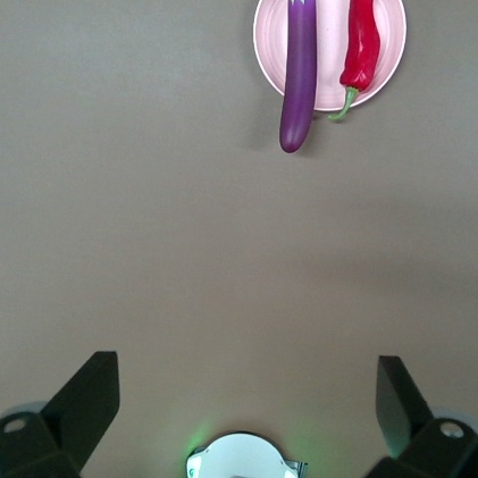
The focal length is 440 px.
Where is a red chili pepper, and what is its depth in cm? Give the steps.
Location: (361, 48)
Edge pixels: (347, 51), (378, 56)
Size in pixels = sqrt((378 - 347)^2 + (56 - 51)^2) = 31 px
True size ≈ 4.0 cm
Depth = focal length * true size / size in pixels = 440 * 4.0 / 31 = 56.8 cm
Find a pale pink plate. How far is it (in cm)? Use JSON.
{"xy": [329, 22], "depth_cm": 58.5}
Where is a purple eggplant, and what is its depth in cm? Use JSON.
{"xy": [299, 61], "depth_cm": 54.5}
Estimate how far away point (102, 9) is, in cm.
59.6
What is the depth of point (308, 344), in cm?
68.5
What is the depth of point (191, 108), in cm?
61.9
